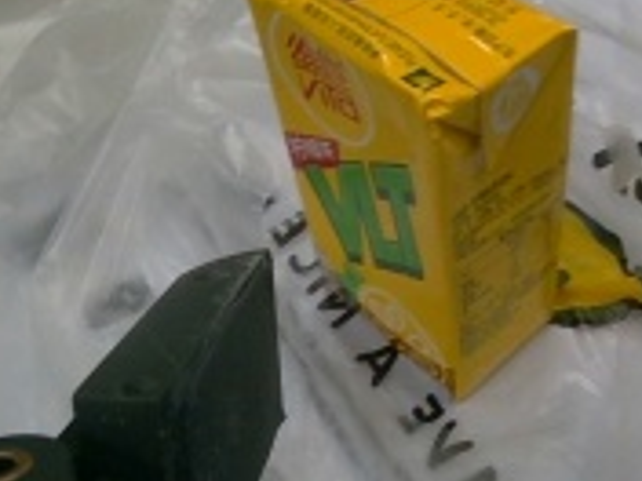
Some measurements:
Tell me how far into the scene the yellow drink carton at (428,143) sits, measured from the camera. 15.5 cm.
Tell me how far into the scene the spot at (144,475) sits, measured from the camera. 7.3 cm.
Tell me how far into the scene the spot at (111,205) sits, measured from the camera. 27.6 cm.
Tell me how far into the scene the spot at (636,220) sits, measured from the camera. 23.6 cm.
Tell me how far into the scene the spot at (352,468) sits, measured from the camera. 21.2 cm.
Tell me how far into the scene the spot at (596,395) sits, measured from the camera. 21.3 cm.
